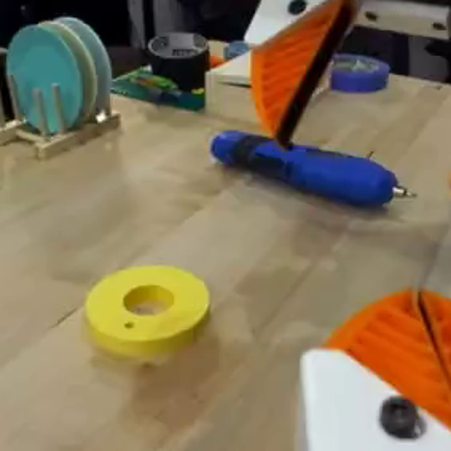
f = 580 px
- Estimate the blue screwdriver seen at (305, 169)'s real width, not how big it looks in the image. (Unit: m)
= 0.05
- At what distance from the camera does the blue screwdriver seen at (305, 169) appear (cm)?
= 58
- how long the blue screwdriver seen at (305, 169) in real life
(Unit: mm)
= 214
